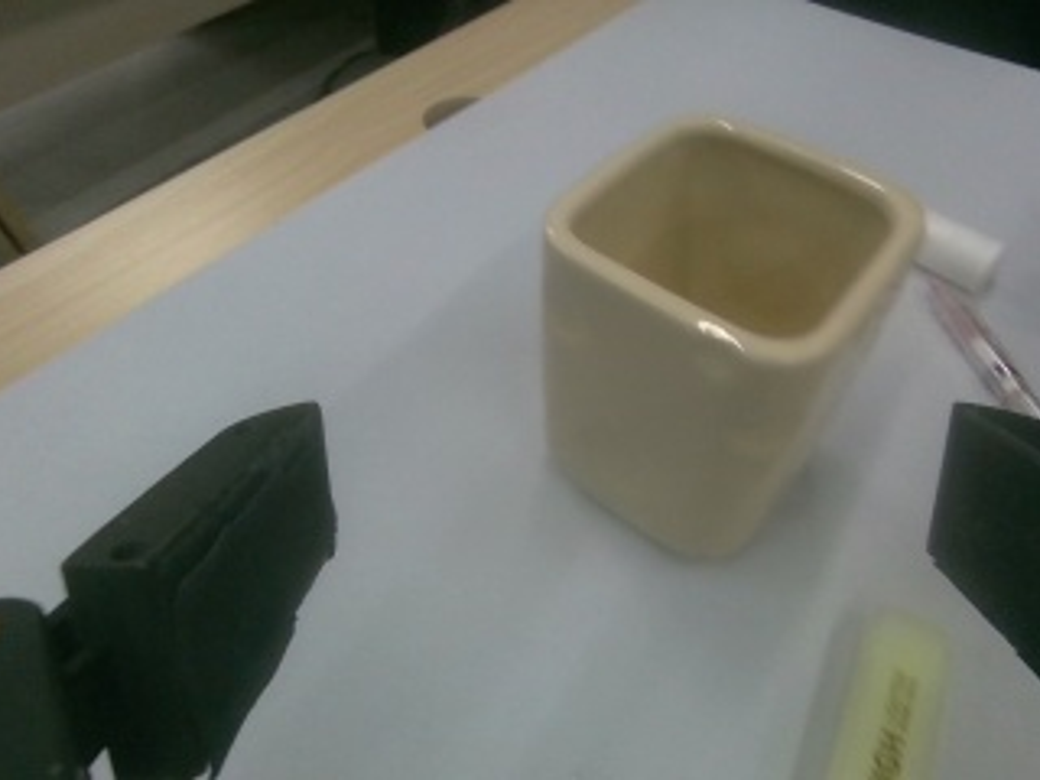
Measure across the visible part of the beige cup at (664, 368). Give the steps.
Physical size ≈ 12.3 cm
Edge pixels: (598, 500), (779, 140)
Apparent size = √((779 - 598)² + (500 - 140)²) = 403 px
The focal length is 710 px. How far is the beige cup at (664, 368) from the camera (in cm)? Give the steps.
Depth = focal length · physical size / apparent size = 710 · 12.3 / 403 = 21.7 cm
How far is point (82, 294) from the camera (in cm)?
33.7
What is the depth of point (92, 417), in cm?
26.5
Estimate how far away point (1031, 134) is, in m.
0.400
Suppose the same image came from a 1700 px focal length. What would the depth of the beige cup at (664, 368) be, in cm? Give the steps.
Depth = focal length · physical size / apparent size = 1700 · 12.3 / 403 = 51.9 cm
